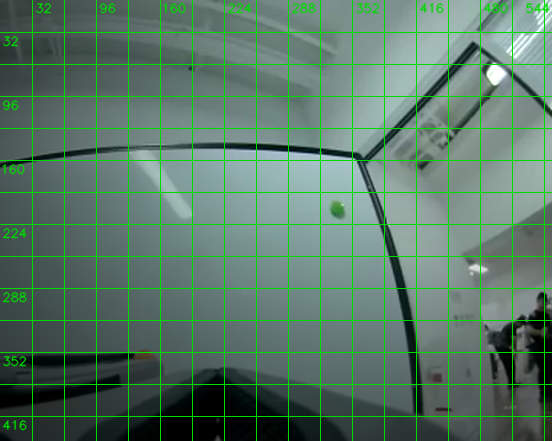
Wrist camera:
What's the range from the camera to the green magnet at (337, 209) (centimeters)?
approximately 43.8 centimetres
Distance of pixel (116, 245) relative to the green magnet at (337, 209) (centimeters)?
approximately 39.2 centimetres
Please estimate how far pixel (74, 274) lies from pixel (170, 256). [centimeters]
approximately 16.4 centimetres
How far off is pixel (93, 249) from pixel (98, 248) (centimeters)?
approximately 0.9 centimetres
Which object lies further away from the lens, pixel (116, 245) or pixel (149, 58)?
pixel (149, 58)
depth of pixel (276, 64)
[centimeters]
approximately 179.5 centimetres
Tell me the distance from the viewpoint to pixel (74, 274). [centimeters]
approximately 27.2 centimetres
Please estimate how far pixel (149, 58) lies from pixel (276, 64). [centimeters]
approximately 110.4 centimetres
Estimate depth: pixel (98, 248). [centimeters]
approximately 30.6 centimetres
